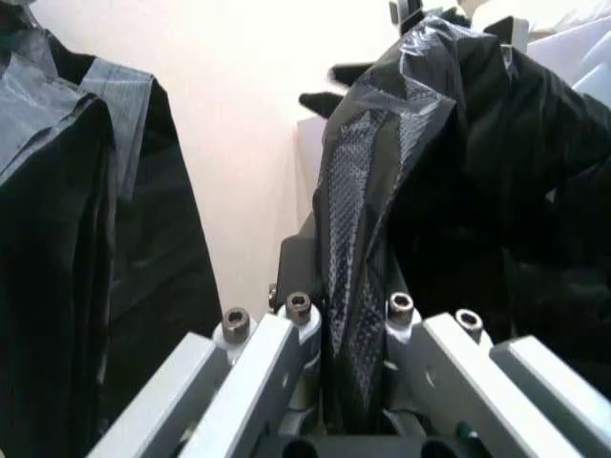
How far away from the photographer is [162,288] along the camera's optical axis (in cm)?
40.9

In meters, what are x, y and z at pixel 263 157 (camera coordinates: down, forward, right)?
(-0.125, 0.689, -0.091)

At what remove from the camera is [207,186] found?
0.545 meters

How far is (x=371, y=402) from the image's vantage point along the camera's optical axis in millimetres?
89

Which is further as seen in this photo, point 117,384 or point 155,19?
point 155,19

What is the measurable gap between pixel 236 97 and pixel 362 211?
1.918ft

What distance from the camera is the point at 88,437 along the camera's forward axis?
294 millimetres

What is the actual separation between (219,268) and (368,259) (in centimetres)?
49.6

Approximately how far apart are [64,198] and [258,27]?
0.554m

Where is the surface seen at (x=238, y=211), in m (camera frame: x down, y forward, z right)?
(-0.032, 0.608, -0.129)

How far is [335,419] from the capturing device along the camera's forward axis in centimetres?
9.3

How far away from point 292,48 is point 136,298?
0.646 meters

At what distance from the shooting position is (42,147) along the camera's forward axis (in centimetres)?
24.9

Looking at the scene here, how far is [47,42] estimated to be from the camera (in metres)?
0.316

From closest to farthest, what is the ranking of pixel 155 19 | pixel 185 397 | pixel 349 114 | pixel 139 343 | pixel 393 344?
pixel 185 397 → pixel 393 344 → pixel 349 114 → pixel 139 343 → pixel 155 19

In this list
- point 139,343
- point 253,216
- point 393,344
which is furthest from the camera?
point 253,216

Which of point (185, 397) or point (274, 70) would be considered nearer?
point (185, 397)

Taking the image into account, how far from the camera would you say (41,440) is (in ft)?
0.889

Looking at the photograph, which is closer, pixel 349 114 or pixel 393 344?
pixel 393 344

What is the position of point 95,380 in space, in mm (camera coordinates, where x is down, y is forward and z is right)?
(105, 293, -199)

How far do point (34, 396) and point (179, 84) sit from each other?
1.247 feet

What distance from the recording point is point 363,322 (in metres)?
0.090

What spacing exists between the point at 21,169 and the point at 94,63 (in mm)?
121
